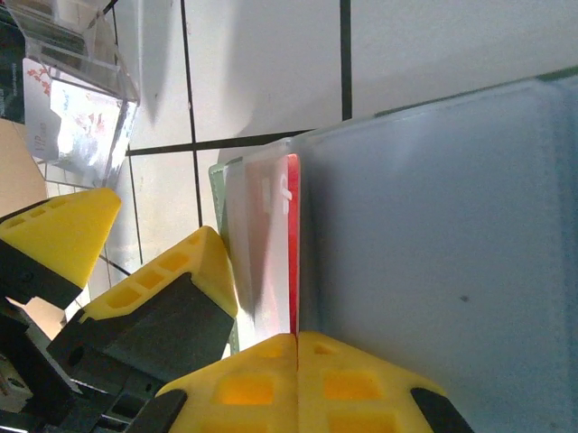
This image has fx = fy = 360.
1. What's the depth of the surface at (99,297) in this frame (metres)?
0.129
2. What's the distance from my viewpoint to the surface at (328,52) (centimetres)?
11.0
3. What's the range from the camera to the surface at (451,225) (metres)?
0.083
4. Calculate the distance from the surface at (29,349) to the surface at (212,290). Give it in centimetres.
8.5
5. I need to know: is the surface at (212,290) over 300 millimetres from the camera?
nope
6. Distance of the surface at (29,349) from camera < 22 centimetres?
yep
